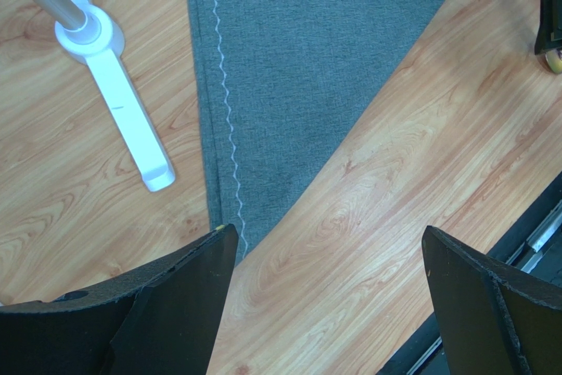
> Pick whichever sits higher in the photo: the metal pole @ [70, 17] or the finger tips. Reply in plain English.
The metal pole @ [70, 17] is higher in the photo.
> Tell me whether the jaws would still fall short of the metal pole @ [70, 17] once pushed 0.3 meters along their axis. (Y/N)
N
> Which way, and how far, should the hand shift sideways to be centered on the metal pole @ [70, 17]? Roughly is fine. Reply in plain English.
The sideways correction needed to align the end effector with the metal pole @ [70, 17] is 10 inches to the left.
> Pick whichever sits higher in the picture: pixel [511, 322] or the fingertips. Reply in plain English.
In the picture, the fingertips appear higher than pixel [511, 322].
